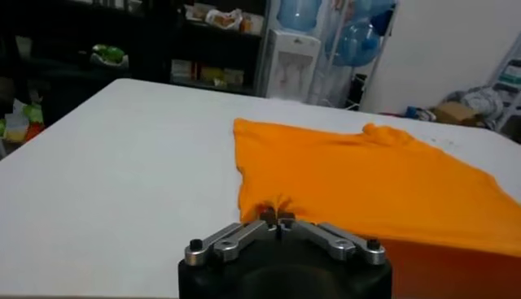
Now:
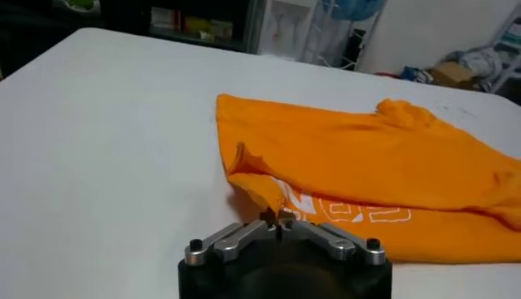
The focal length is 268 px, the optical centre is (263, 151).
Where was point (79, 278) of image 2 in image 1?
[119, 258]
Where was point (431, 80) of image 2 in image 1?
[433, 119]
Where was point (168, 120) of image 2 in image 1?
[186, 150]
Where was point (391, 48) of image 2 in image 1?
[393, 90]
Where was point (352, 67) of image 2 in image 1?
[356, 108]
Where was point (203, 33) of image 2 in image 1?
[216, 81]
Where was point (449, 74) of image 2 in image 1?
[451, 112]
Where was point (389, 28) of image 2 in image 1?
[389, 72]
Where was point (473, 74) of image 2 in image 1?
[475, 112]
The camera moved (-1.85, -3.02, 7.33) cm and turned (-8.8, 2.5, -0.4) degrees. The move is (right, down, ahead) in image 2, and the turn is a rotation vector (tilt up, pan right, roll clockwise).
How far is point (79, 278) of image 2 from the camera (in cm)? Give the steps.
In image 1: (119, 258)
Lens distortion: small
Corrected for the turn = (119, 258) rotated by (8.8, -2.5, 0.4) degrees = (110, 214)
Disparity in y = 214 - 278 = -64 px
Pixels from centre = 214 - 151 = 63 px
Depth = (focal length * move down - pixels from centre * move ahead) / disparity = (268 * (-3.02) - 63 * 7.33) / (-64) = (-809.36 - 461.79) / (-64) = -1271.15 / (-64) = 19.9 cm
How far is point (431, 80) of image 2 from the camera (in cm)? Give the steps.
In image 1: (433, 119)
Lens distortion: small
Corrected for the turn = (433, 119) rotated by (8.8, -2.5, 0.4) degrees = (422, 79)
Disparity in x = 422 - 431 = -9 px, too small to triangulate
Depth: about 215.6 cm
